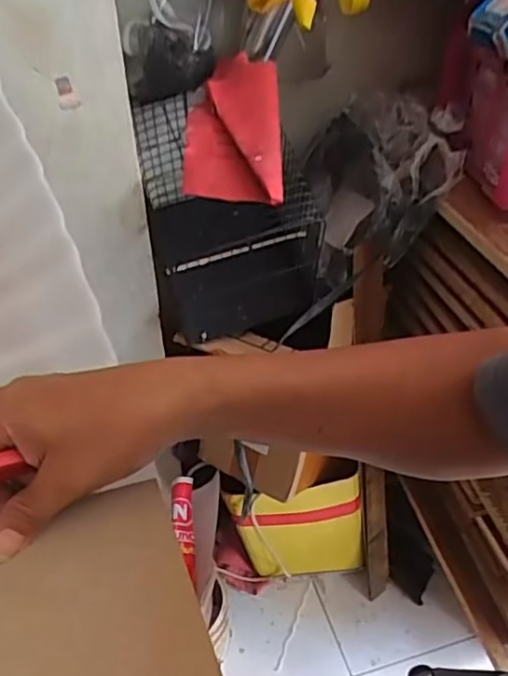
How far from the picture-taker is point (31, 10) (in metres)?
0.67

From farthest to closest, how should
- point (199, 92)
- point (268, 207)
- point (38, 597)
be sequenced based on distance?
point (199, 92) > point (268, 207) > point (38, 597)

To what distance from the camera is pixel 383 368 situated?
1.275 feet

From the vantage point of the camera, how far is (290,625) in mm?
1178

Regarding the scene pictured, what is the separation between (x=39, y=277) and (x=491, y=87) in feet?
1.95

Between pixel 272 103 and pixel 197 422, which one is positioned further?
pixel 272 103

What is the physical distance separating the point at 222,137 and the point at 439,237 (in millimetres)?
291

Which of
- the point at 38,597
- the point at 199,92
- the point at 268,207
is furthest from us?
the point at 199,92

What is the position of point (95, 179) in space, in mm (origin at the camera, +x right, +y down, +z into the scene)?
(-176, -157, 781)

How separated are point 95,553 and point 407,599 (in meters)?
1.06

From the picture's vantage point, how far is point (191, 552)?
99.3 centimetres

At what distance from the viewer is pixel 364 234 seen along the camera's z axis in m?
0.87

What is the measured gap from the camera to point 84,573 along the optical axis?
334 mm

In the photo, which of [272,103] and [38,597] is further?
[272,103]

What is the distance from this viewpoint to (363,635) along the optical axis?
3.822 ft

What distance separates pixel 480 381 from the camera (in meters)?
0.37

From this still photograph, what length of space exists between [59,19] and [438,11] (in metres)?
0.48

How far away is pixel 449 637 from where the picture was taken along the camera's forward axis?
1.16 metres

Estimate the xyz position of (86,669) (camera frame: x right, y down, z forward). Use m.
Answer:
(-0.088, 0.172, 0.292)

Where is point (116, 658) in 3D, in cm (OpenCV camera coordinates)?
(-7.3, 16.9, 29.6)

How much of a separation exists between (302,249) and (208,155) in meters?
0.15

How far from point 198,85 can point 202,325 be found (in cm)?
28.4
